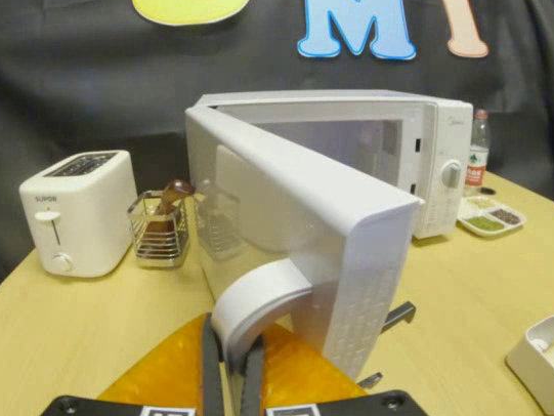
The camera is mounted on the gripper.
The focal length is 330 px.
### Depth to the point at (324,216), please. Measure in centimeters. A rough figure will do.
11 cm

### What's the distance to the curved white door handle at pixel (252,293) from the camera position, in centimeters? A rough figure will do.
12 cm

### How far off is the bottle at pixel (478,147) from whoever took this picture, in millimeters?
681 mm

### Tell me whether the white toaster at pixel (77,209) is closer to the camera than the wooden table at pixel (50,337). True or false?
False

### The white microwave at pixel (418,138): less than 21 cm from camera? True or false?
False

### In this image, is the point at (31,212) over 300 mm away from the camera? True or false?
True

